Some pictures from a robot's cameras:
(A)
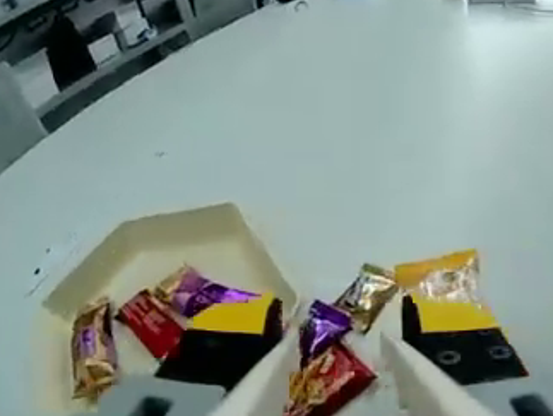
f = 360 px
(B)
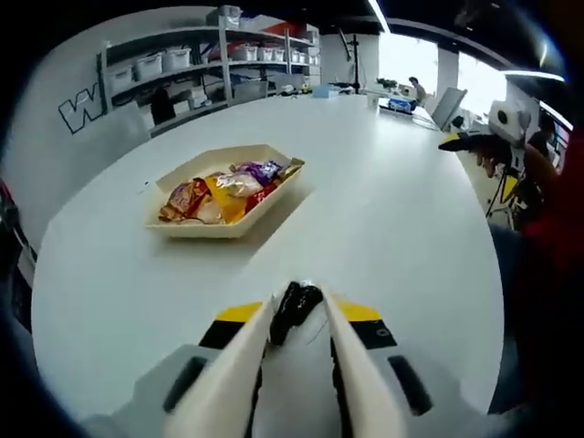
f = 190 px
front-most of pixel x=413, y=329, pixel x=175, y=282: Pixel x=413, y=329.
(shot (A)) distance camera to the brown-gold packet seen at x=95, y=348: 21.4 cm.
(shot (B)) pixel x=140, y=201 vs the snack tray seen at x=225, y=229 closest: The snack tray seen at x=225, y=229.
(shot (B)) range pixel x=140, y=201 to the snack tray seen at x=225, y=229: 24.4 cm.
